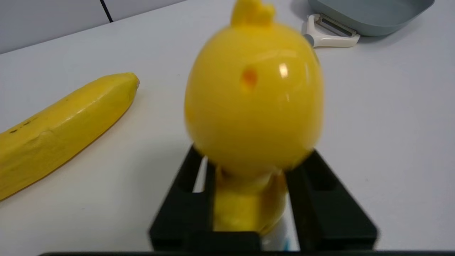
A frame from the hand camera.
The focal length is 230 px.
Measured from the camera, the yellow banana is 0.16 m away.
